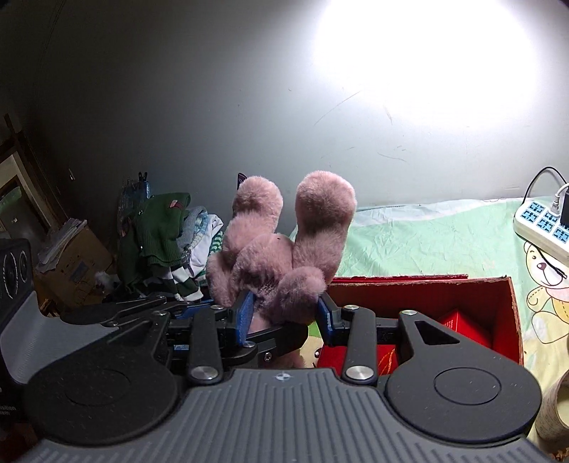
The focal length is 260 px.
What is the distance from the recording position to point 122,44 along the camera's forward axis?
595 mm

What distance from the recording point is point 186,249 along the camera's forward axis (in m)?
0.550

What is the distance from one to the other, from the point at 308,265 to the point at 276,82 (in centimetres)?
52.6

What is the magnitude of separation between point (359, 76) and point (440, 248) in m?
0.372

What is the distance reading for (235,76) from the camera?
0.556m

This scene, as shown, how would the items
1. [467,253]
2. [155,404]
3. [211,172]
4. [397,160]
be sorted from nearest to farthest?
1. [155,404]
2. [467,253]
3. [397,160]
4. [211,172]

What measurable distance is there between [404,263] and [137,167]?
3.231 feet

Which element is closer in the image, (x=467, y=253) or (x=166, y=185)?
(x=467, y=253)

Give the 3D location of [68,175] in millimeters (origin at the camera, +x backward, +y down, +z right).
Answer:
(-1311, -373, -1441)

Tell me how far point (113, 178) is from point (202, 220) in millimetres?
783

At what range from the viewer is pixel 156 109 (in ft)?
2.337

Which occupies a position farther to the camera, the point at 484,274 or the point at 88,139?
the point at 88,139

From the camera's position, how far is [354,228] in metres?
0.598

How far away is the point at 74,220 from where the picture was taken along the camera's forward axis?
103.1 cm

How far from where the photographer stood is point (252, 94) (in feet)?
1.883

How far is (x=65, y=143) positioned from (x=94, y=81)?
65.7cm

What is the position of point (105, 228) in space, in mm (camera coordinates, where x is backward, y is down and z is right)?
(-1435, -15, -1155)

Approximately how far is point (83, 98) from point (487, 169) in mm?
1461

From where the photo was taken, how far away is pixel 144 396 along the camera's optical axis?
4.3 cm

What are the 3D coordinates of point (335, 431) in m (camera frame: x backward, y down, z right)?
(-0.039, 0.038, 0.010)

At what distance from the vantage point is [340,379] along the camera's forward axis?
0.055 metres

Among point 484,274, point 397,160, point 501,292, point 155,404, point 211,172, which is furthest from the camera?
point 211,172
